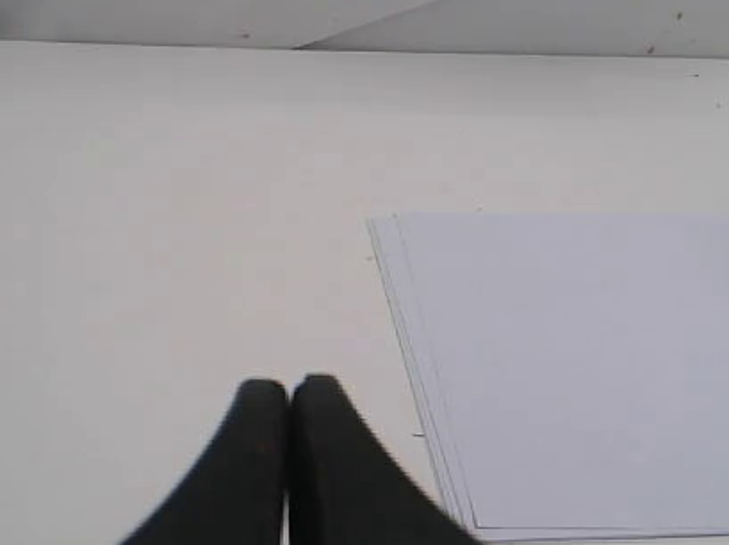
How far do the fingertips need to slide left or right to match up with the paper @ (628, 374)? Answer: Should be 155mm to the right.
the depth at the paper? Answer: Maybe 400mm.
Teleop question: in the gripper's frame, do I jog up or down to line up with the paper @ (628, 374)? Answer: It's down in the gripper's frame.
